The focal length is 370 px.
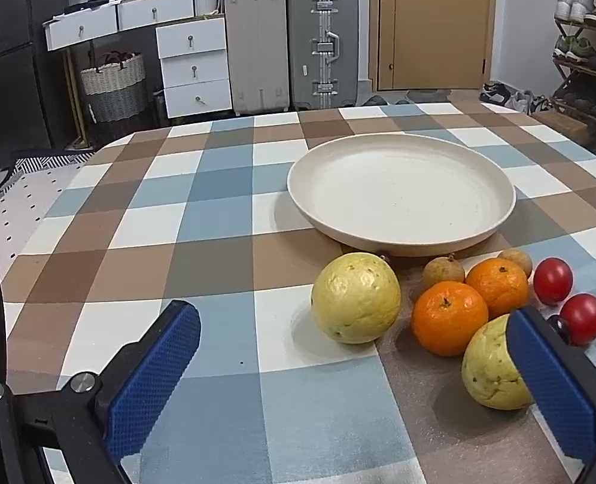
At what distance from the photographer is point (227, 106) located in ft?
7.025

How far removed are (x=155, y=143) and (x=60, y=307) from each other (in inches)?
13.17

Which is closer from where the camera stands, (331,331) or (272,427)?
(272,427)

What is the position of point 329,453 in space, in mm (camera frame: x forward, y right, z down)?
(164, 12, 108)

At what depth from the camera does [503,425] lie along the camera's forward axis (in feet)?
0.530

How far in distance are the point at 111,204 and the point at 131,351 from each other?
341 millimetres

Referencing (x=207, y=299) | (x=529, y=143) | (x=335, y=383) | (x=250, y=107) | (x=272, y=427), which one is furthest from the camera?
(x=250, y=107)

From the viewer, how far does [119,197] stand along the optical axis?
389 millimetres

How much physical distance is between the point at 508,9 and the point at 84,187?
3.513 m

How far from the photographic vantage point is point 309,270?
0.917ft

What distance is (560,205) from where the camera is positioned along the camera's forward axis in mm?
301

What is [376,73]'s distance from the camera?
2.851 m

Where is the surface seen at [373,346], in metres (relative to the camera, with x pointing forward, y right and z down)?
(0.223, 0.046, 0.067)

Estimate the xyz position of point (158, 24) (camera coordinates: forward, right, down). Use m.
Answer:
(1.797, -0.881, -1.244)

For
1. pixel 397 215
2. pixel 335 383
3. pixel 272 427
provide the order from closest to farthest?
pixel 272 427, pixel 335 383, pixel 397 215

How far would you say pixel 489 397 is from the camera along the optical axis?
0.513 ft

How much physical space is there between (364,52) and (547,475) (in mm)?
3133

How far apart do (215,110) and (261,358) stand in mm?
2185

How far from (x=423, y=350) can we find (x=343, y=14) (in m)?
2.088

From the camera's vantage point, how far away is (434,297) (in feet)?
0.677

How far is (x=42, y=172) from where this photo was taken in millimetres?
1945

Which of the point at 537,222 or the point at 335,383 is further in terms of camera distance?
the point at 537,222

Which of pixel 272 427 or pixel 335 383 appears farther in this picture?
pixel 335 383
